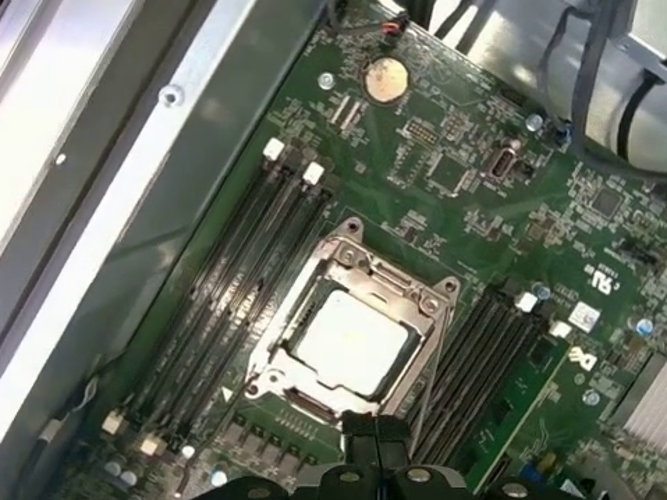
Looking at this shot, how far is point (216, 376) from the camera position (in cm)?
27.4

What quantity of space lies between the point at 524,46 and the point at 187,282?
8.11 inches

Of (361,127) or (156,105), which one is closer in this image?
(156,105)

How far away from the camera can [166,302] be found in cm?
27.2

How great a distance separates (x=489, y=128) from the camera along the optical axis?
0.264 m

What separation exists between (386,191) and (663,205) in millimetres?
140

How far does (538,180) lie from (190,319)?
0.605ft

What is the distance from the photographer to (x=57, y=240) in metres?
0.116

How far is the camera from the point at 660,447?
278mm

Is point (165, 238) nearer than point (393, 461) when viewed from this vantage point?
No

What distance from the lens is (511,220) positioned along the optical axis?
270 mm

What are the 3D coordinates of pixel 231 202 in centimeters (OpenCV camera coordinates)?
(-4.9, -2.3, 26.6)

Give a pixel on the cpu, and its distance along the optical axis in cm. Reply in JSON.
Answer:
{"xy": [347, 340], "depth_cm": 26.9}

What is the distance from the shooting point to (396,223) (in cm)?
26.9

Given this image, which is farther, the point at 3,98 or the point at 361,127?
the point at 3,98

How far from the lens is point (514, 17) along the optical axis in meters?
0.271

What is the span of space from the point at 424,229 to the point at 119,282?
142 millimetres

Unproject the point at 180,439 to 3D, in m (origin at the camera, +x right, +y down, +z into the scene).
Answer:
(-0.075, 0.092, 0.273)
